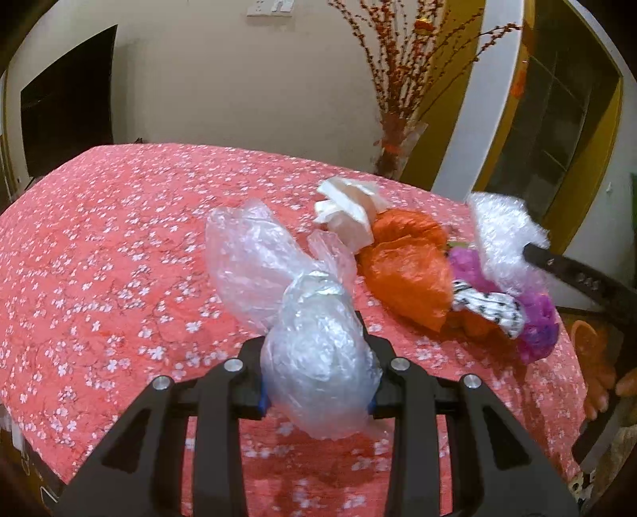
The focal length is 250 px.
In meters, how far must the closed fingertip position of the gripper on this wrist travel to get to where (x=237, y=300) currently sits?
0.045

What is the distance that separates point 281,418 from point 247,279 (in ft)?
0.324

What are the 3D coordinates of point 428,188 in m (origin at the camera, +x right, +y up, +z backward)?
(0.471, 0.309, -0.929)

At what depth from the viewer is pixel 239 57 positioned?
0.653 metres

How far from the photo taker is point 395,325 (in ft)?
0.695

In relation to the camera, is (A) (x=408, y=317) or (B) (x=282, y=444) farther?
(A) (x=408, y=317)

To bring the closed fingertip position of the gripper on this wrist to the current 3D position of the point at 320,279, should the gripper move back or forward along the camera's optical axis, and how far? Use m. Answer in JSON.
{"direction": "back", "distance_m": 0.027}

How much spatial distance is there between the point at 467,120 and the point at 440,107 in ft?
0.488

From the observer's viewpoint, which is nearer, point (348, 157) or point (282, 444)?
point (282, 444)

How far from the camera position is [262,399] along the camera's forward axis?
0.068 meters

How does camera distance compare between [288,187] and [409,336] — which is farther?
[288,187]

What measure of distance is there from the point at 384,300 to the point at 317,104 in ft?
2.758

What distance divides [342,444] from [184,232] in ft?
0.855

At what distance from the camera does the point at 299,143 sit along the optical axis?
0.888 m

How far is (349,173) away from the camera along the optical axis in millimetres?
472

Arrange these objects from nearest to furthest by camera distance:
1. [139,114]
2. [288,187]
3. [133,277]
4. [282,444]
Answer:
[282,444], [133,277], [288,187], [139,114]

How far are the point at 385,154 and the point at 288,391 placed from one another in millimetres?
594

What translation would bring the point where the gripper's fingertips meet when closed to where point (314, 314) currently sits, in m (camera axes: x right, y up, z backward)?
(-0.001, 0.016, 0.045)

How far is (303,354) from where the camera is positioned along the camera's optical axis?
2.91 inches

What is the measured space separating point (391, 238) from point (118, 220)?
1.120 feet

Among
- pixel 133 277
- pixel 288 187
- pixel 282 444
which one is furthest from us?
pixel 288 187

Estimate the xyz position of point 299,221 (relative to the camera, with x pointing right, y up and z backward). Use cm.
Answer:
(-2.3, 4.9, -30.5)

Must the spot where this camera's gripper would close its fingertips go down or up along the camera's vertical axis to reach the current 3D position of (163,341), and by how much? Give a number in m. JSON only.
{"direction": "down", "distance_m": 0.028}

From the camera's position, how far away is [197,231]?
0.255 meters

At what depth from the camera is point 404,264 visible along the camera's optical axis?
0.682ft

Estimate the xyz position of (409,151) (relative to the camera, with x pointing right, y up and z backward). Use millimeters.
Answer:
(236, 282, -553)

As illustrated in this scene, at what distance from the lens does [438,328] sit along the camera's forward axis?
19.3 centimetres
